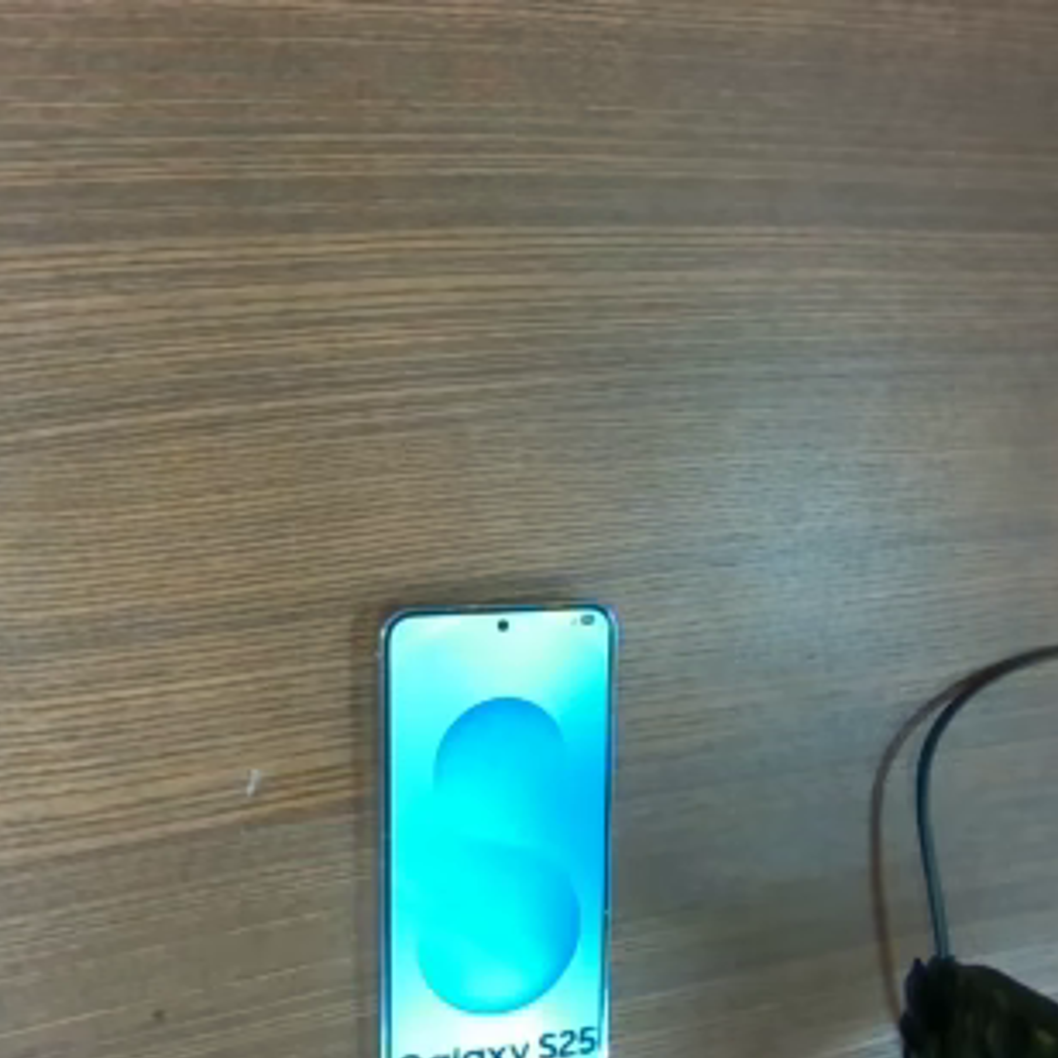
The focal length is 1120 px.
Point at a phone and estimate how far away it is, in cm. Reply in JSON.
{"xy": [492, 671], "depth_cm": 31.1}
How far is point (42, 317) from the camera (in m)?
0.27
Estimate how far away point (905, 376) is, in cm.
35.3
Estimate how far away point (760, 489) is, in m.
0.34
